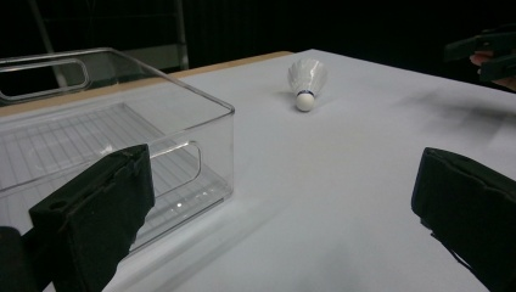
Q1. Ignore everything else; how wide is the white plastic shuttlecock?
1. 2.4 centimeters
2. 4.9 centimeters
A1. 2.

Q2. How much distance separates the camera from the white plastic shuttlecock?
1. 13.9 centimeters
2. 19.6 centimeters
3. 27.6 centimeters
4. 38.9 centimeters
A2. 4.

